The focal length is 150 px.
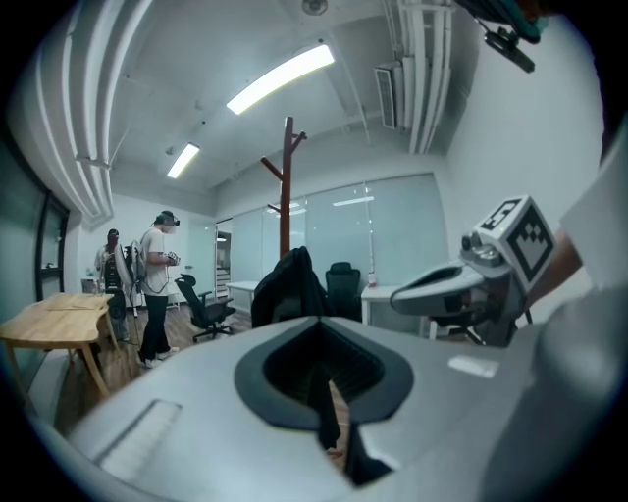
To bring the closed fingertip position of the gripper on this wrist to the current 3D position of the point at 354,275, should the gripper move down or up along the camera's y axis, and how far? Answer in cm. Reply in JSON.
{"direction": "down", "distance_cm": 35.8}

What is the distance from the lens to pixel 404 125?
1.554 m

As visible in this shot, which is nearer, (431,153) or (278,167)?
(431,153)

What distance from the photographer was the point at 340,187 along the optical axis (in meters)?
2.475

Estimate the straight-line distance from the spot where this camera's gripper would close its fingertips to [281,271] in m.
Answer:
0.277

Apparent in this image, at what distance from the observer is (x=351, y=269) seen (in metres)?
2.136

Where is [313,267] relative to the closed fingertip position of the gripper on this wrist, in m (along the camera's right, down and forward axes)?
(-0.045, 0.305, 2.455)

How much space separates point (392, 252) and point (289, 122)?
2.086 m

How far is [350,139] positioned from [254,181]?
245.6cm

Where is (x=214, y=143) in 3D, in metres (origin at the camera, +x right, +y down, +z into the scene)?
(-2.032, -2.073, 2.290)

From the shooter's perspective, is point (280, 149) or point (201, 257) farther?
point (201, 257)

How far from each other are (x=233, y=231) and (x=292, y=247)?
2020mm

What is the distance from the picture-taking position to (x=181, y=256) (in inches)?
125.44

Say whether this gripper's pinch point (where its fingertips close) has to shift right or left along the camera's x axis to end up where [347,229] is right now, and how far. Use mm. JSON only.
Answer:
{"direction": "right", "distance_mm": 513}

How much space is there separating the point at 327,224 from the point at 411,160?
1.797 m

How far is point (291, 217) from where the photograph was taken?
284.8cm

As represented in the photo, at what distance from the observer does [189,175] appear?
3125mm

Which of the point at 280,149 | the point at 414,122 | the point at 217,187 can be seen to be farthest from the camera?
the point at 217,187

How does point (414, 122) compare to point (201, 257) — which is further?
point (201, 257)

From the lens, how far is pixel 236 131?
6.998ft

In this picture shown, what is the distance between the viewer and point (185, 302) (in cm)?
321.9

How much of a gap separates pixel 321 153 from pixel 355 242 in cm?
191.9

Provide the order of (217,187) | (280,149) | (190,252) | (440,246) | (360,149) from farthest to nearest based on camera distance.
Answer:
(217,187) > (190,252) > (280,149) > (360,149) > (440,246)

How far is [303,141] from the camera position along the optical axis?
2.896 m

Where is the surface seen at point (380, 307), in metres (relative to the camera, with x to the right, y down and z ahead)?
(0.984, 0.930, 2.074)

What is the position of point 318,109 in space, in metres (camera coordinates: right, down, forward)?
(0.043, -2.175, 1.856)

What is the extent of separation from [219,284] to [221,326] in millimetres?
2284
